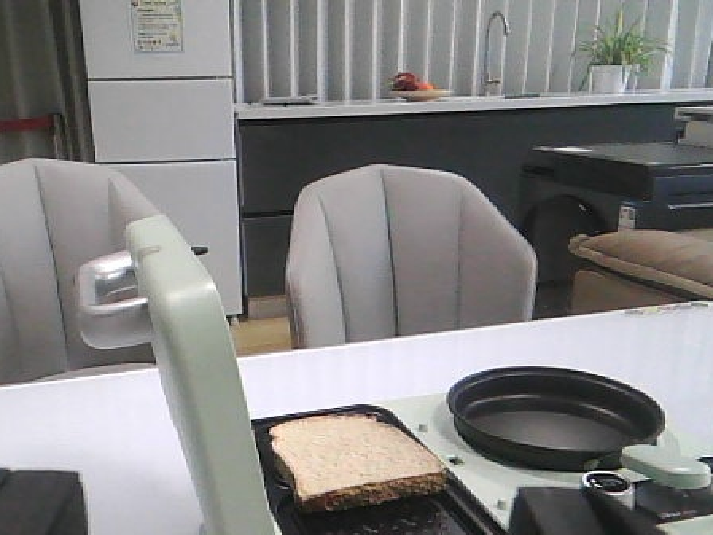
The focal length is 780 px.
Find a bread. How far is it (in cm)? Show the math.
Position in the image: (339, 460)
Opposite edges: (279, 469), (425, 449)
Size in pixels = sqrt((425 - 279)^2 + (469 - 449)^2) = 147 px
True size: about 10.7 cm
Depth = focal length * true size / size in pixels = 780 * 10.7 / 147 = 56.8 cm
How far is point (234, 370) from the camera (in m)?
0.37
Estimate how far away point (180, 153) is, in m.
3.23
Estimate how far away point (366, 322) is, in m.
1.50
